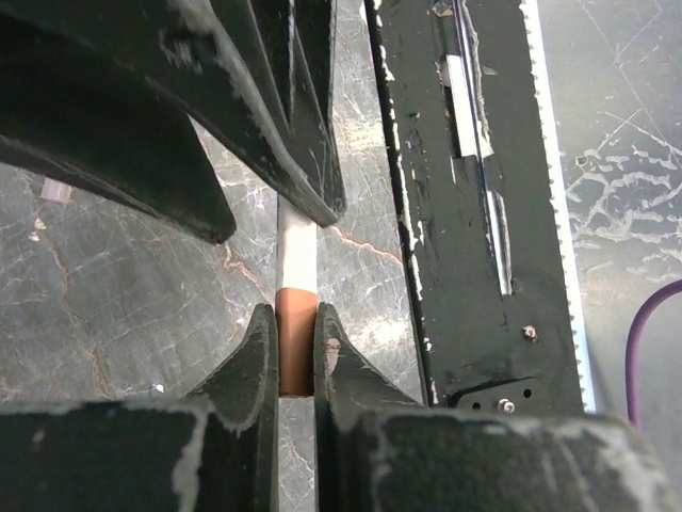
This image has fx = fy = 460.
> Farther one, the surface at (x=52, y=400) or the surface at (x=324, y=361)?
The surface at (x=52, y=400)
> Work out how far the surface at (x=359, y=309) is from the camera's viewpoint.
29.3cm
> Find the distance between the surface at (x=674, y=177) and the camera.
37.7cm
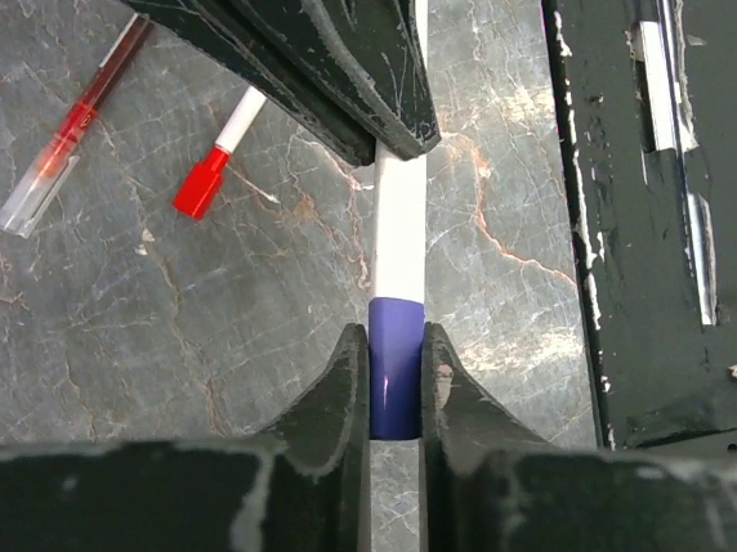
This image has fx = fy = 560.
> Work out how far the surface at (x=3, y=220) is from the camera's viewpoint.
25.1cm
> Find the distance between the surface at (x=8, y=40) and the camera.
25.8cm
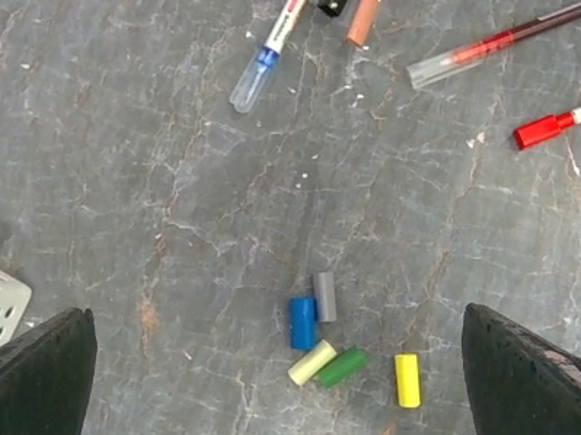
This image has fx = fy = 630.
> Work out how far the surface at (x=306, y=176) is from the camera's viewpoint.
39.9cm
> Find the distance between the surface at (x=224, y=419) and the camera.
39.0cm
